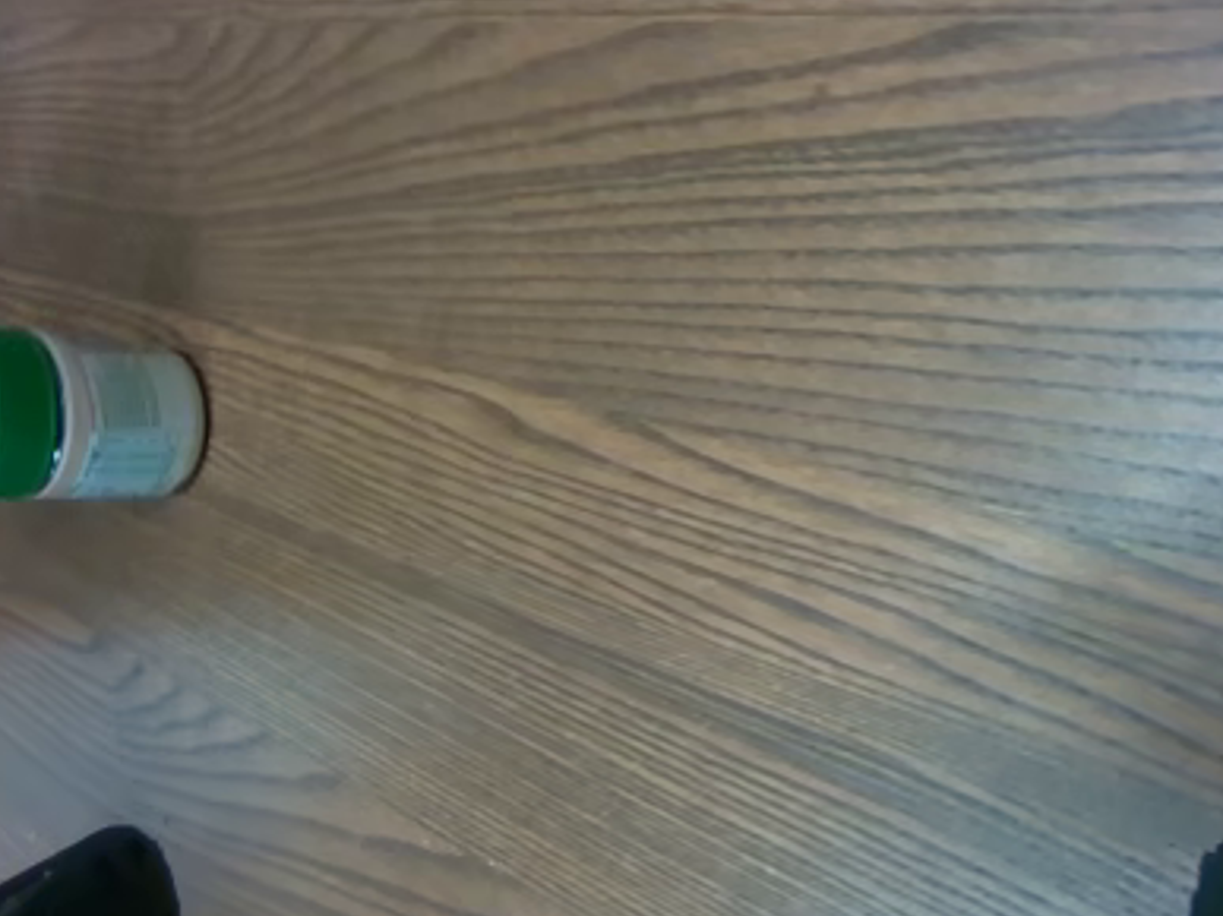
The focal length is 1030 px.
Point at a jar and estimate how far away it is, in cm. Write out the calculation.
Position in the image: (58, 418)
Edge pixels: (58, 336), (58, 497)
Span in the image = 497 - 336 = 161 px
Actual span ≈ 6.2 cm
Distance = focal length · actual span / span in the image = 1030 · 6.2 / 161 = 39.7 cm
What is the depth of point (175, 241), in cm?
44.8
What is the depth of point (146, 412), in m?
0.403
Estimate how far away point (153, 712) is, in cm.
46.6
